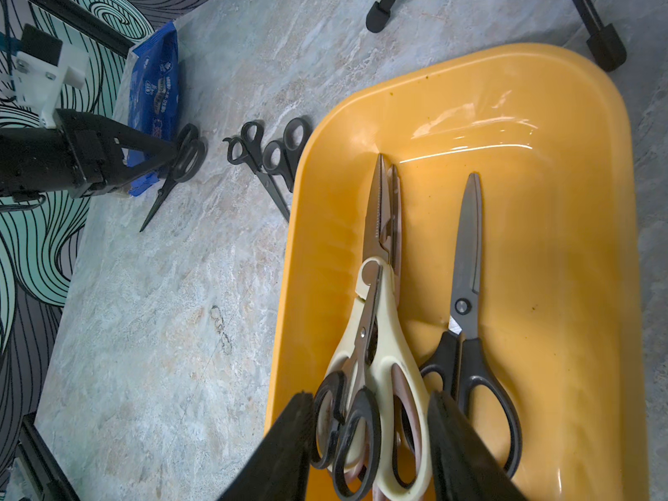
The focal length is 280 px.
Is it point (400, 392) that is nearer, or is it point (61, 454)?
point (400, 392)

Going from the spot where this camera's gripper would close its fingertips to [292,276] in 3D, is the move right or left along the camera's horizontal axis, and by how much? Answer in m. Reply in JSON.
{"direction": "left", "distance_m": 0.035}

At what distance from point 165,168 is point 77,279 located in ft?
1.017

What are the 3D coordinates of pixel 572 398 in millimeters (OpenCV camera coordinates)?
(119, 69, 129)

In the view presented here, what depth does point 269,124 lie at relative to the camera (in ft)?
1.029

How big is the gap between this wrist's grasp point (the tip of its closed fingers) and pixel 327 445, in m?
0.091

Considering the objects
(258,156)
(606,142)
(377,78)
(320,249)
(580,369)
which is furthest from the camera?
(258,156)

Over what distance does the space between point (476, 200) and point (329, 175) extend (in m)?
0.096

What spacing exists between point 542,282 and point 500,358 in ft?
0.150

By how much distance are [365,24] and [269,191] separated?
171mm

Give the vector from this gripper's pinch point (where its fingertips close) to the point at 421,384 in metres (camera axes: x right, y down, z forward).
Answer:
(0.037, 0.019, 0.056)

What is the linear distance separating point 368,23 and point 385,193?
155mm

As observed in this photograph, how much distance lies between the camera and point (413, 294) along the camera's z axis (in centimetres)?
18.7

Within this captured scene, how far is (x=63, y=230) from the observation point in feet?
1.971

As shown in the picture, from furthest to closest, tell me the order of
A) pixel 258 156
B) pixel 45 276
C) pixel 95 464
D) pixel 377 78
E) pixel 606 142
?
pixel 45 276 > pixel 95 464 > pixel 258 156 > pixel 377 78 > pixel 606 142

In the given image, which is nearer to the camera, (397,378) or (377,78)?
(397,378)

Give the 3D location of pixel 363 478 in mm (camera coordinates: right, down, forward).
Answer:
(17, 113, 150)

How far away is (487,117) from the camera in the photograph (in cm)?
15.3

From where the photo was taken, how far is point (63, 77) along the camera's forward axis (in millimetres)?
340

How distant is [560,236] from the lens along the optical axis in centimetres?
14.1

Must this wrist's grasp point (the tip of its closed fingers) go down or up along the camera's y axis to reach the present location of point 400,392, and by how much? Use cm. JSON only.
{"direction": "down", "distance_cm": 2.4}

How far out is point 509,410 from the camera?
13.8 cm

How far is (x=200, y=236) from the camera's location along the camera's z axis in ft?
1.173

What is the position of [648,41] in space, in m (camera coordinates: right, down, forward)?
(0.171, -0.106, 0.133)

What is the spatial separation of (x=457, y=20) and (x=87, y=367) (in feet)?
2.116

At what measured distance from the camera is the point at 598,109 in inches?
3.83

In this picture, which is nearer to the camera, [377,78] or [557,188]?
[557,188]
